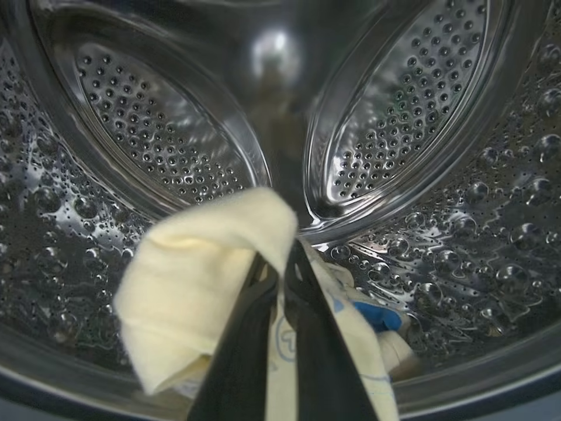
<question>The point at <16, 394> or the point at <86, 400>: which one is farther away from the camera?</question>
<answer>The point at <86, 400></answer>
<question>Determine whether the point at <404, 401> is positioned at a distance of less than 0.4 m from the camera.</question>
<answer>Yes</answer>
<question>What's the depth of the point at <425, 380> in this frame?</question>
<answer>Approximately 0.176 m</answer>
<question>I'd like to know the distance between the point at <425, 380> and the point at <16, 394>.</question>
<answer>Approximately 0.219 m</answer>
